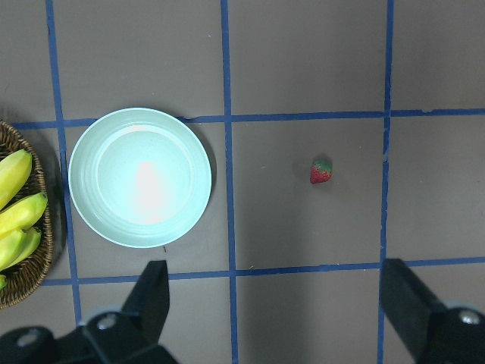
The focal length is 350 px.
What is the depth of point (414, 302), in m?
0.114
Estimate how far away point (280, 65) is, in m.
0.510
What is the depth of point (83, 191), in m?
0.497
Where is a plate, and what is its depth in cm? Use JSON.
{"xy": [139, 172], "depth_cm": 51.0}
